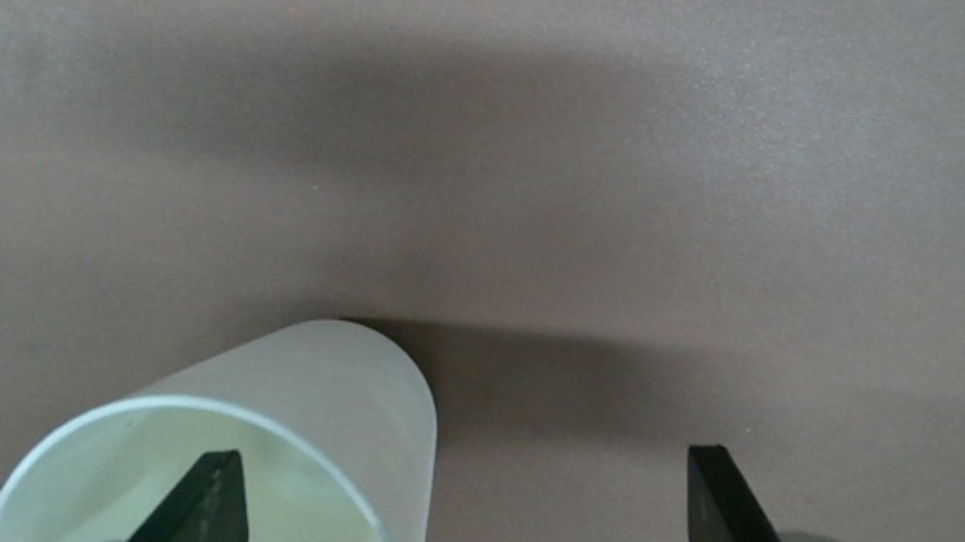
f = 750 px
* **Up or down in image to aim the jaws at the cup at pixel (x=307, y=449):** Up
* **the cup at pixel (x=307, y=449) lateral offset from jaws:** Left: 0.023 metres
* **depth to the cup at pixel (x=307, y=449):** 0.121 metres
